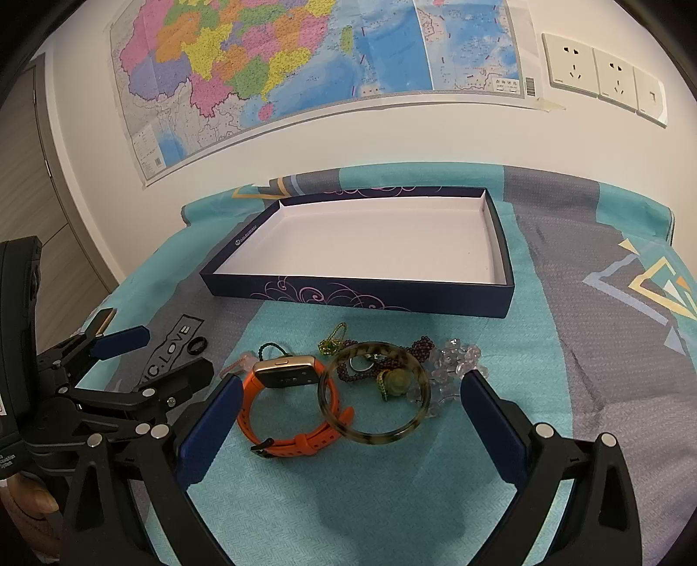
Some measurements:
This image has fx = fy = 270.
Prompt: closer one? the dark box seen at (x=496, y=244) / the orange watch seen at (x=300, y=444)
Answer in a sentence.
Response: For the dark box seen at (x=496, y=244) versus the orange watch seen at (x=300, y=444), closer to the camera is the orange watch.

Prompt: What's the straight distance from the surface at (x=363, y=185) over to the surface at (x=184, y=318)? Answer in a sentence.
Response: distance from the surface at (x=363, y=185) to the surface at (x=184, y=318) is roughly 31.3 cm

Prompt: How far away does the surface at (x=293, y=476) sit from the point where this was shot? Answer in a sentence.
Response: The surface at (x=293, y=476) has a depth from the camera of 12.4 cm.

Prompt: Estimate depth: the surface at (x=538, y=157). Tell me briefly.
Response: The depth of the surface at (x=538, y=157) is 27.4 cm.

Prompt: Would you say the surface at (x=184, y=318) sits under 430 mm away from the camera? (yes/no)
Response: yes

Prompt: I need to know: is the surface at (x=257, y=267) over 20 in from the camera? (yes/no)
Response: no

